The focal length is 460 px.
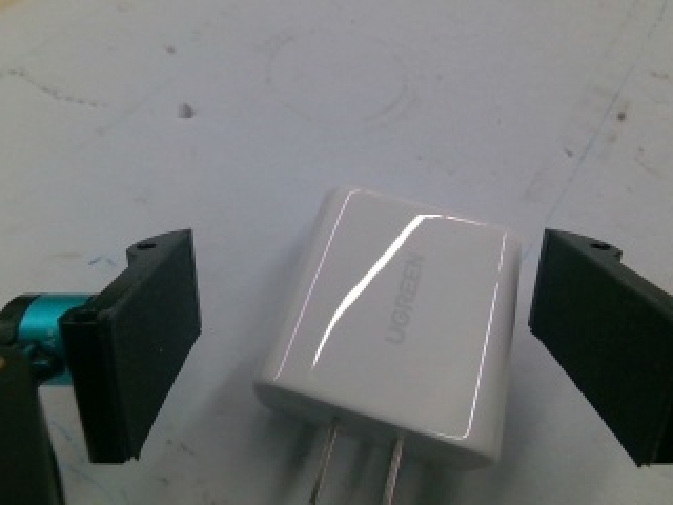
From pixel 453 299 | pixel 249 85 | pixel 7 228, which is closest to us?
pixel 453 299

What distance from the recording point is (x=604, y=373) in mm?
79

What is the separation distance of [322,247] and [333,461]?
47 mm

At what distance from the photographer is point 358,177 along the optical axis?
0.138m

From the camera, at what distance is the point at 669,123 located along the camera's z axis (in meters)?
0.161

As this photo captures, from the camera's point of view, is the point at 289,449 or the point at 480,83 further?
the point at 480,83

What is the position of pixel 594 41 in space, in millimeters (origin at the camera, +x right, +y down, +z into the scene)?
(102, -84, 182)

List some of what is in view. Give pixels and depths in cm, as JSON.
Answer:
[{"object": "white UGREEN plug-in charger", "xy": [396, 337], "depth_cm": 9.1}]

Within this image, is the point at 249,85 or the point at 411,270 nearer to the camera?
the point at 411,270

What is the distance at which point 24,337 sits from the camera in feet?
0.227

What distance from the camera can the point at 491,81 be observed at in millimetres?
165

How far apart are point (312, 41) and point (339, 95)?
31mm

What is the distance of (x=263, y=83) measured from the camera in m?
0.157

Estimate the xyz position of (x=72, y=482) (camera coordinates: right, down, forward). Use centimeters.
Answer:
(-5.3, 4.6, 9.0)

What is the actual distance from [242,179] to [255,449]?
7.5cm

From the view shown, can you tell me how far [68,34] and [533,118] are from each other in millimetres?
170

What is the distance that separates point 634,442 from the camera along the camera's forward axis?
7.2 centimetres

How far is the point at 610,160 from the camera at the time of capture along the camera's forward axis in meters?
0.149
